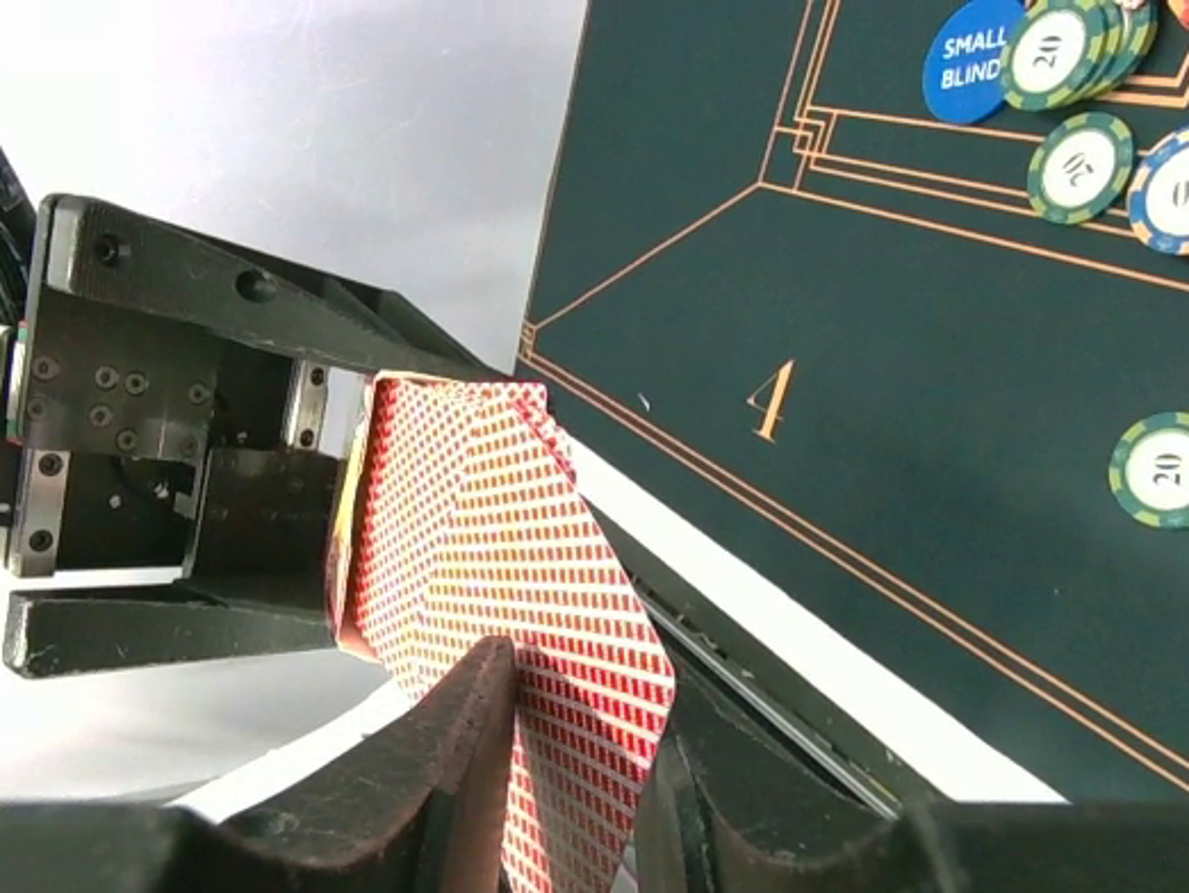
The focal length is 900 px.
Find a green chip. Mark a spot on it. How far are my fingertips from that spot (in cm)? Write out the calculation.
Where the fingertips would meet: at (569, 656), depth ≈ 14.9 cm
Green chip: at (1171, 468), depth ≈ 30.8 cm
Forward = object depth - fingertip depth = 30.8 - 14.9 = 15.9 cm
Right of the fingertips ≈ 20.5 cm
Down from the fingertips ≈ -4.5 cm
Straight-line distance = sqrt(forward^2 + right^2 + down^2) = sqrt(15.9^2 + 20.5^2 + (-4.5)^2) = 26.3 cm
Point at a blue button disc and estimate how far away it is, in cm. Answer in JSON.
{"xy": [964, 62], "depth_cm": 36.8}
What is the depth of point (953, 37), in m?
0.373
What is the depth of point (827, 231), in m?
0.438
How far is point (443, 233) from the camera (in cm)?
66.0
